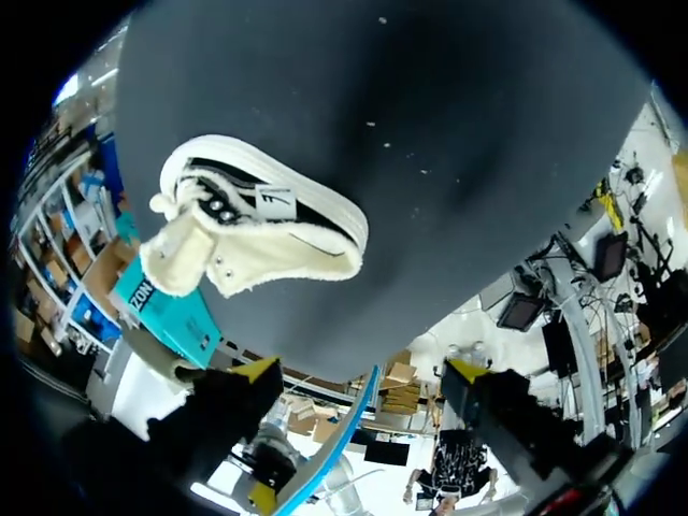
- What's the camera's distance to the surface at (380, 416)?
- Seen from the camera, the surface at (380, 416) lies at a depth of 114.1 inches.
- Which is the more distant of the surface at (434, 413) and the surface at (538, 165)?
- Looking at the surface at (434, 413) and the surface at (538, 165), the one further back is the surface at (434, 413).
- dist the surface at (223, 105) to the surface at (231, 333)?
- The straight-line distance between the surface at (223, 105) and the surface at (231, 333) is 26.4 inches.
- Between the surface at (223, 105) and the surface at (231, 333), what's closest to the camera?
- Of the surface at (223, 105) and the surface at (231, 333), the lower depth value goes to the surface at (223, 105).
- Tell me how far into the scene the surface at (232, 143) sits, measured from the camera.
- The range from the camera to the surface at (232, 143) is 6.8 inches.
